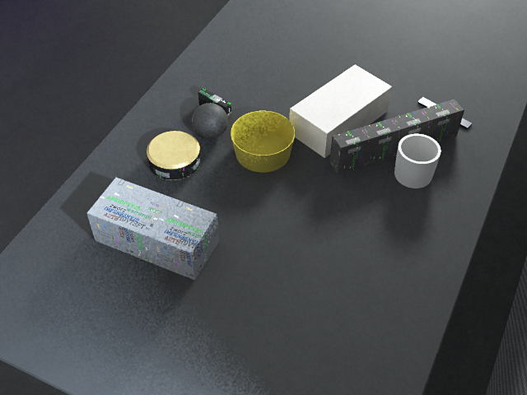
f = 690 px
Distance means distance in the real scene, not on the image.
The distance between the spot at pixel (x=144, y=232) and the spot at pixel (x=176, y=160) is 17.3 cm.
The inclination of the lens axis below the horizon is 49°.
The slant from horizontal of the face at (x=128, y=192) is 0°.
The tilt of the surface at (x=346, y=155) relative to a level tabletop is 90°.
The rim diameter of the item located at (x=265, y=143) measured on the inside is 10.1 cm.
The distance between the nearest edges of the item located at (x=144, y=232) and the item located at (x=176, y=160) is 7.2 cm.
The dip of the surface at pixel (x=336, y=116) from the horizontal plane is 0°.
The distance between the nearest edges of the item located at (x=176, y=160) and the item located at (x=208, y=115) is 1.5 cm.
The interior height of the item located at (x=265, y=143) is 4.4 cm.
